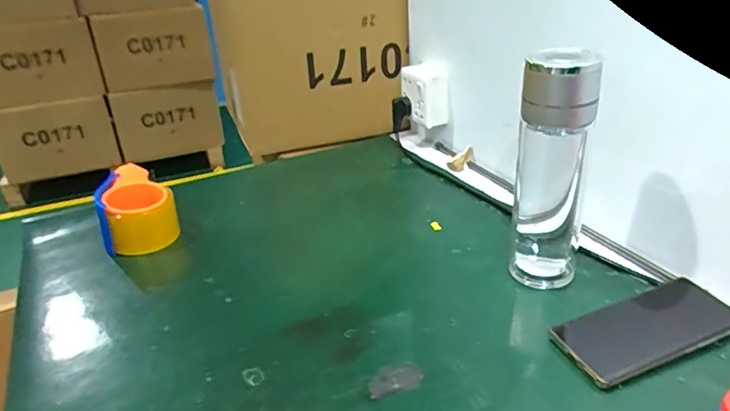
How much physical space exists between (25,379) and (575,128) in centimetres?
56.9

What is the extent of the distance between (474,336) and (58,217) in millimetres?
587

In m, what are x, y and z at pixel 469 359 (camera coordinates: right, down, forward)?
(0.096, 0.142, 0.488)

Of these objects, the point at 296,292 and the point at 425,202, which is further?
the point at 425,202

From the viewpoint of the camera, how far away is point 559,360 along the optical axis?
0.476 metres

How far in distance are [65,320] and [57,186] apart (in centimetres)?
176.2

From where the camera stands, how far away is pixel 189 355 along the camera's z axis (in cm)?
51.3

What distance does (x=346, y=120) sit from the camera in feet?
3.220

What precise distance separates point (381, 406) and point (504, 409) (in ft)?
0.333

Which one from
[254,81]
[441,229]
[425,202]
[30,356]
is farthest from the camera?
[254,81]

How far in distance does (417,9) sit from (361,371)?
658 millimetres

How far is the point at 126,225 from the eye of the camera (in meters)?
0.663

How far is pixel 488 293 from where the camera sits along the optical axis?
1.872 feet

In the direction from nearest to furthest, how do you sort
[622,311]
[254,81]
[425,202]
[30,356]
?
[30,356], [622,311], [425,202], [254,81]

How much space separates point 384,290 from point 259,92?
0.505m

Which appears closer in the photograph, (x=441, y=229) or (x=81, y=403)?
(x=81, y=403)

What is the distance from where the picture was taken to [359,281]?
61.2cm

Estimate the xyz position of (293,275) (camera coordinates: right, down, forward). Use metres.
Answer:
(-0.083, 0.081, 0.617)

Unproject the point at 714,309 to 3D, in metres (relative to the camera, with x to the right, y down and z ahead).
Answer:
(0.366, 0.108, 0.553)

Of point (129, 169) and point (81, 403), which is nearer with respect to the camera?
point (81, 403)

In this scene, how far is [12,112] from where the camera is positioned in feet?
6.466

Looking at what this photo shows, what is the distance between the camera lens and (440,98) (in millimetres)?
879

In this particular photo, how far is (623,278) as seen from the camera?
57.1cm
